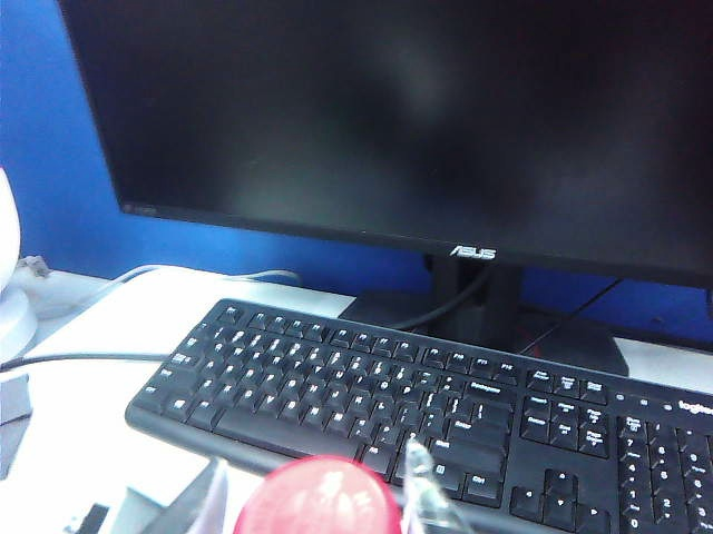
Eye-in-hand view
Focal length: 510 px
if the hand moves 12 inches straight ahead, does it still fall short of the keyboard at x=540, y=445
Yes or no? No.
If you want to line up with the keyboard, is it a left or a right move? Right.
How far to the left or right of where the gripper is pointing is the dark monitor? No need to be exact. Right: 4 inches.
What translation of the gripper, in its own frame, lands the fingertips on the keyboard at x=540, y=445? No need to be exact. Right: 5 inches / down: 8 inches / forward: 7 inches.
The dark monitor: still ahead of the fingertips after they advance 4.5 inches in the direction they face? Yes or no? Yes.
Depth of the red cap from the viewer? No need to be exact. 4 inches.
